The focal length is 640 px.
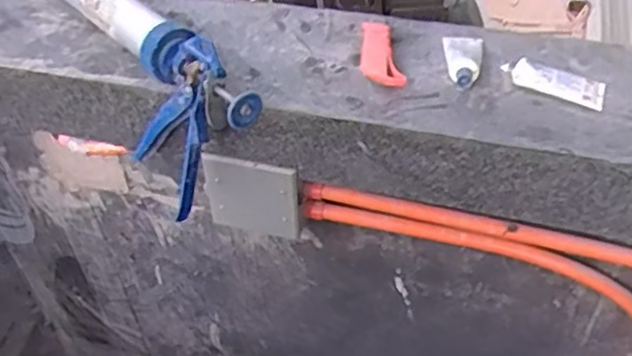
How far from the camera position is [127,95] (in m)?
0.770

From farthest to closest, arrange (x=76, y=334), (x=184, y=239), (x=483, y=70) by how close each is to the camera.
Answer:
(x=76, y=334) > (x=184, y=239) > (x=483, y=70)

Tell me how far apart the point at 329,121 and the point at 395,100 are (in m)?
0.075

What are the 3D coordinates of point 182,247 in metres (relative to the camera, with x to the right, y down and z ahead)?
(-0.223, 0.115, 1.060)

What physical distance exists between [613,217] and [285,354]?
71.6 centimetres

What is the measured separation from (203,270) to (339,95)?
504mm

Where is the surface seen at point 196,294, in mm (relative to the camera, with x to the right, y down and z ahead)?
(-216, 211, 1148)

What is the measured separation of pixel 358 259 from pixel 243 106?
37.8 centimetres

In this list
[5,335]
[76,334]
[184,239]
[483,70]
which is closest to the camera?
[483,70]

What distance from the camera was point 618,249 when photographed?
0.730 metres

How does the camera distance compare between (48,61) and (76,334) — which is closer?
(48,61)

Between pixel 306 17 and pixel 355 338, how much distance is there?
56.1 centimetres

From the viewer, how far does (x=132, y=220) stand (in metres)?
1.034

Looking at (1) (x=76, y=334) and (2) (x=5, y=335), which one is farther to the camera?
(1) (x=76, y=334)

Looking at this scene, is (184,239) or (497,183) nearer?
(497,183)

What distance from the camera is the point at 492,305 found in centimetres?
90.1

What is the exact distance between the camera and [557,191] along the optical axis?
651 mm

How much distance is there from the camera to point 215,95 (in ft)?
2.254

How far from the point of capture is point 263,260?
1.013 meters

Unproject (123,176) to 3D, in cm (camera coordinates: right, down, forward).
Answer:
(-29.5, -0.3, 97.2)

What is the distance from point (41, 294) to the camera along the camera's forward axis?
1.294 meters

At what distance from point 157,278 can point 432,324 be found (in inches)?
19.44

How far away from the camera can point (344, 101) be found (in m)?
0.708
